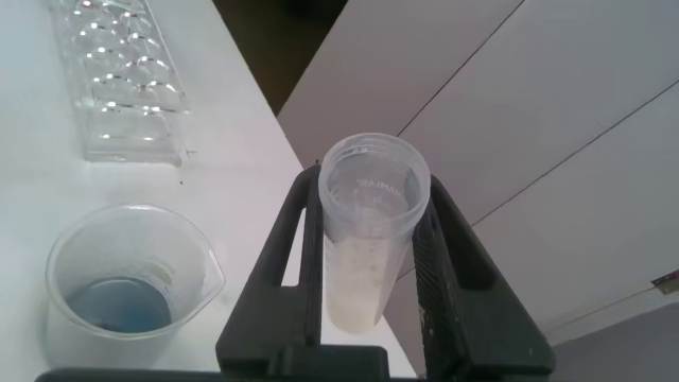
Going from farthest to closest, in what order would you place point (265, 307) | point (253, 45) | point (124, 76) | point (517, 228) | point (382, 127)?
point (253, 45) → point (382, 127) → point (517, 228) → point (124, 76) → point (265, 307)

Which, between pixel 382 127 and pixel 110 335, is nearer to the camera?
pixel 110 335

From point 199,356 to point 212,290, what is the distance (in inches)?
4.02

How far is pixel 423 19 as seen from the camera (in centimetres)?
100.9

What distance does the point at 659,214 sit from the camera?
1.977 ft

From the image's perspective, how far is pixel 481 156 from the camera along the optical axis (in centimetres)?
101.6

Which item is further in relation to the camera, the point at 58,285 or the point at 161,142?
the point at 161,142

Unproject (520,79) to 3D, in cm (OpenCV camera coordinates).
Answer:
(49.5, -31.2, 92.3)

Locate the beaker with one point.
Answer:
(126, 287)

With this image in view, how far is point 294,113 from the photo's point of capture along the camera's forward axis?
1319 mm

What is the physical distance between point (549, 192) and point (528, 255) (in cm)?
17.9

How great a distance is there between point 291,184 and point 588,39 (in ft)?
2.773

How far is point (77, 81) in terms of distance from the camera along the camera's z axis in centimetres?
35.0

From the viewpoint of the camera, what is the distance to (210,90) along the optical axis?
1.537 feet

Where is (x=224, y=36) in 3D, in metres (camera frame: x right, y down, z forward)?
(-0.190, -0.267, 0.578)

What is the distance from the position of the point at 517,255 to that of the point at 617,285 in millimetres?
236

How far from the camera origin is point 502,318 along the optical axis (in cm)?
7.1

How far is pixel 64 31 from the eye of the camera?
1.239 feet
